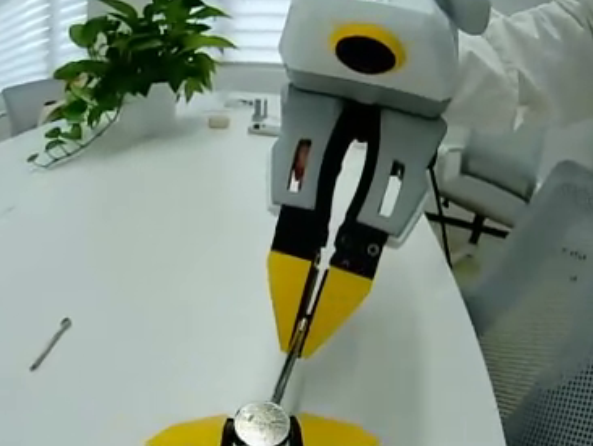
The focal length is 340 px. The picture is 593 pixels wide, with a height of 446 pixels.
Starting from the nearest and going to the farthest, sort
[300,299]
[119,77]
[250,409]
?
[250,409]
[300,299]
[119,77]

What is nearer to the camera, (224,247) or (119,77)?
(224,247)

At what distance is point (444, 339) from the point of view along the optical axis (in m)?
0.237

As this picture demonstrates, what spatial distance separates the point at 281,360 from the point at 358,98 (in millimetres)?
160

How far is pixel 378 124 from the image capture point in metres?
0.159

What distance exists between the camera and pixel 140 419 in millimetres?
150

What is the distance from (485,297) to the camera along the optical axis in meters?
0.272

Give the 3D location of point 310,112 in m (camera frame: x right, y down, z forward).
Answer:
(0.007, -0.053, 0.160)

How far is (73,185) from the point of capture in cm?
44.8

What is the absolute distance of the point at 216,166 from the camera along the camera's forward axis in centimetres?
55.1

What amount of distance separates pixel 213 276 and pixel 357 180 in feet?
1.079

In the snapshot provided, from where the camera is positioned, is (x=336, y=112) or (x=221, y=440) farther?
(x=336, y=112)

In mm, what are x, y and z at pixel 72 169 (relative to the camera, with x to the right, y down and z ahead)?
(-397, -110, 517)

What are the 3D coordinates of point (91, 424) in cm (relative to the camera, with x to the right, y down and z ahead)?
(-11.1, 10.8, 13.9)

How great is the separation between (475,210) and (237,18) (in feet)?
6.295

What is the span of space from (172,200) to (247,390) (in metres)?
0.291

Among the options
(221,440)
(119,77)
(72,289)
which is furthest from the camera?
(119,77)

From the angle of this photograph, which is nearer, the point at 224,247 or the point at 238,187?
the point at 224,247

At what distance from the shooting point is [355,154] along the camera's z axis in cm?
69.3

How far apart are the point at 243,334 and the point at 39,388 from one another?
0.473ft

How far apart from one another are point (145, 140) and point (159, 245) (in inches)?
19.45

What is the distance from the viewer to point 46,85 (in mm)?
1215

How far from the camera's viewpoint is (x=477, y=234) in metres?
1.898
